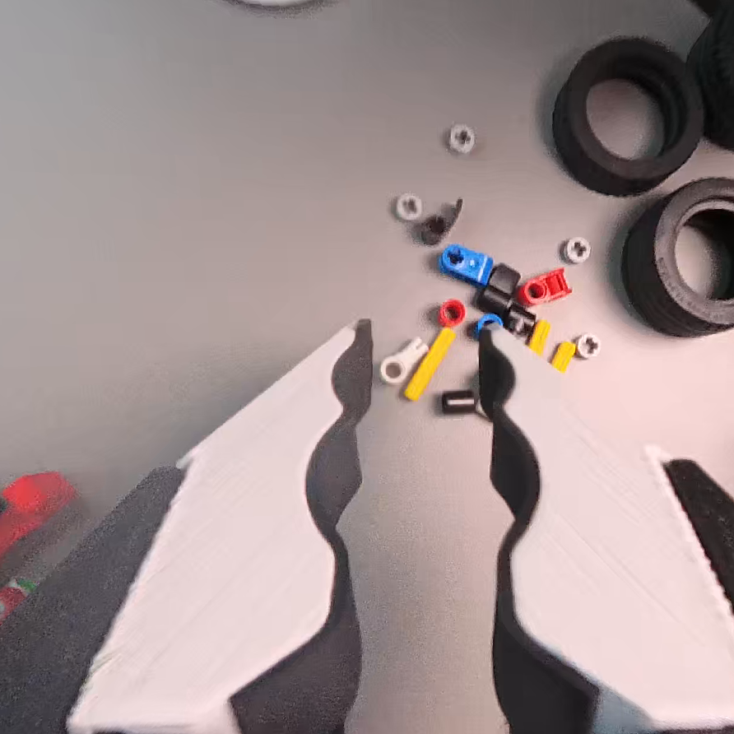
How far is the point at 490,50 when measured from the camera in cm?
20.5

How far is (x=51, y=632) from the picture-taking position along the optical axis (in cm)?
7.3

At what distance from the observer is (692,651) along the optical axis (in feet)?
0.211

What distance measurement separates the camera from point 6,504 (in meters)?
0.187

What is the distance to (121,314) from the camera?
7.72 inches
